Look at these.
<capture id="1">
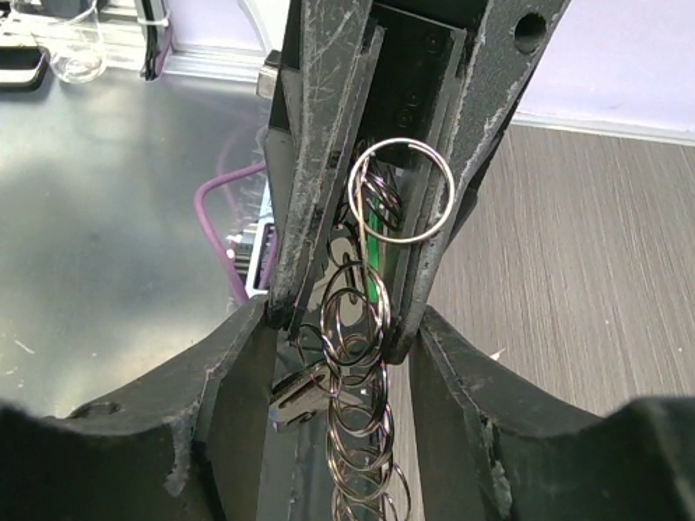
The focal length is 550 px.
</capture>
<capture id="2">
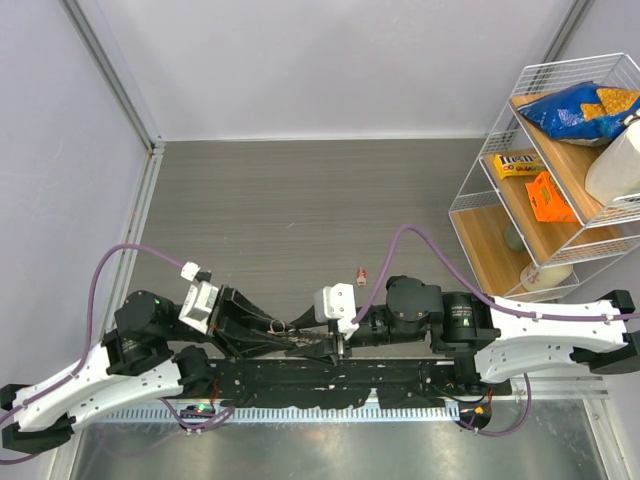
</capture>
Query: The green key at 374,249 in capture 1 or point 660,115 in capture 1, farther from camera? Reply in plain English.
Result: Point 660,115 in capture 1 is farther.
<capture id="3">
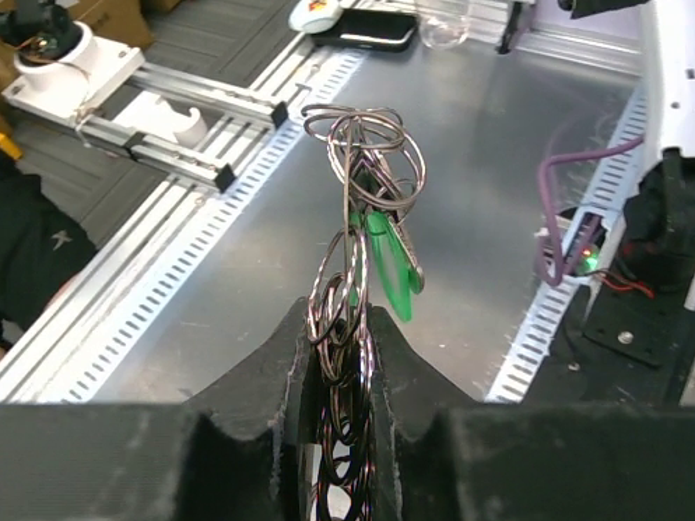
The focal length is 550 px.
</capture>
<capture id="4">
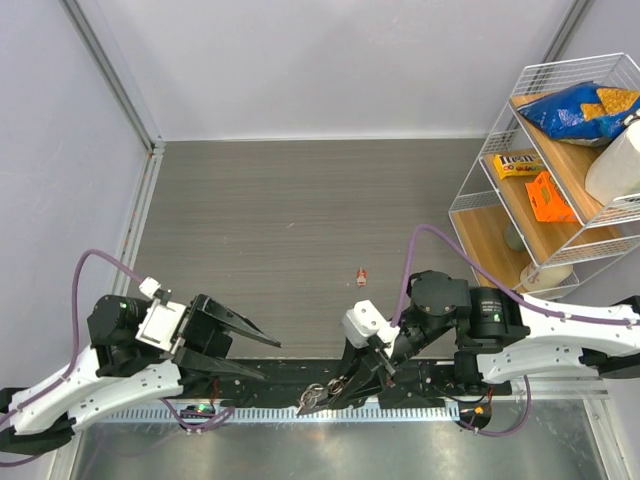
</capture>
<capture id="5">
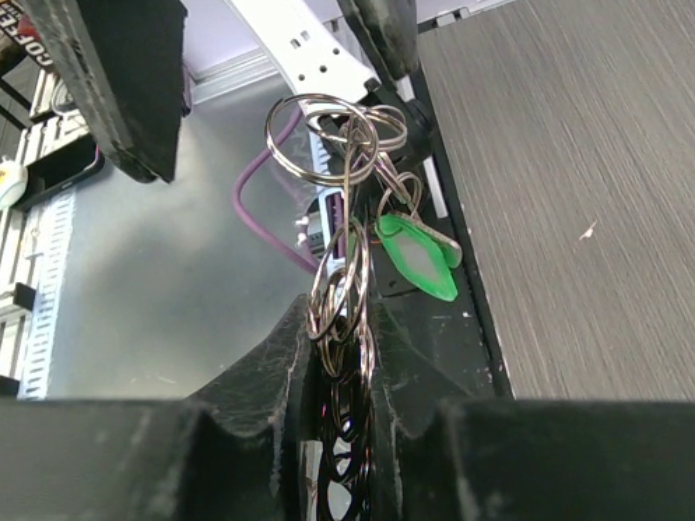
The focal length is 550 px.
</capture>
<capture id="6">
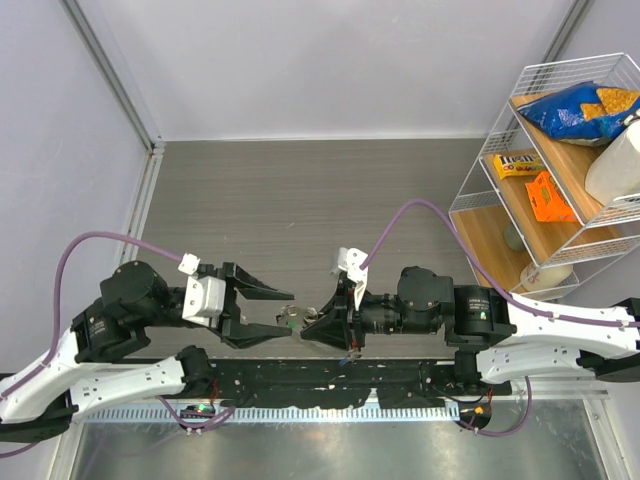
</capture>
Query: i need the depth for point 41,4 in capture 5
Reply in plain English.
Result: I'd say 0.10 m.
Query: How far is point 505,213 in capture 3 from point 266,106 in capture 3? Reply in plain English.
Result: Somewhere around 0.33 m.
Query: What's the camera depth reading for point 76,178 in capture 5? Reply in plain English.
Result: I'd say 0.73 m.
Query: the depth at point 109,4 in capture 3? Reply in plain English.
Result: About 2.08 m.
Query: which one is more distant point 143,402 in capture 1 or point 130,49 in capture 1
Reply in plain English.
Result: It's point 130,49 in capture 1.
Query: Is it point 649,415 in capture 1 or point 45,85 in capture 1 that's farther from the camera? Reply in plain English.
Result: Looks like point 45,85 in capture 1.
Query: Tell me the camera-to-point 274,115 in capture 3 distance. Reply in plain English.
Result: Looks like 0.69 m.
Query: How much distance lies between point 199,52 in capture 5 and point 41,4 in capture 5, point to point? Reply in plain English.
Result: Around 0.67 m.
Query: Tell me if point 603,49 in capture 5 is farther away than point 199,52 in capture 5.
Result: Nope
